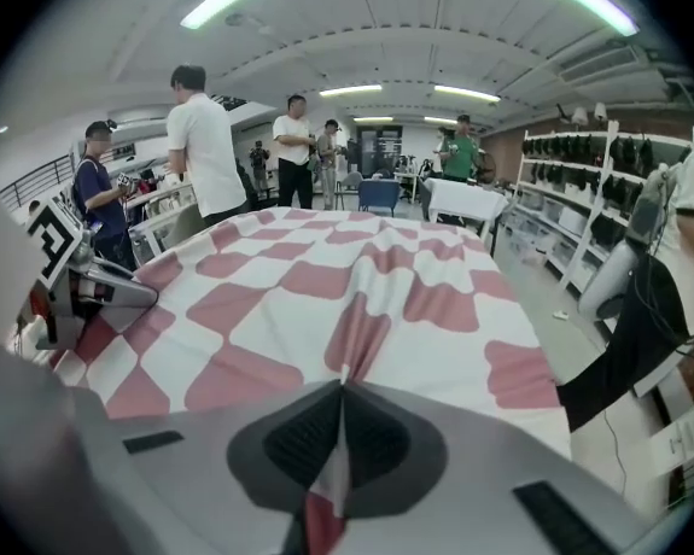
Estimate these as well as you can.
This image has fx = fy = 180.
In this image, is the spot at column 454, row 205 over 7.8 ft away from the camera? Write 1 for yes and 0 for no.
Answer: 0
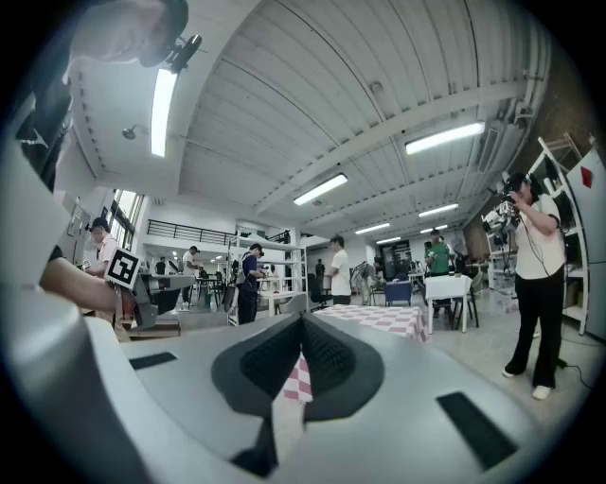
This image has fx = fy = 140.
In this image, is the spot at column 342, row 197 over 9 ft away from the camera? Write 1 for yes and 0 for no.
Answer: 1
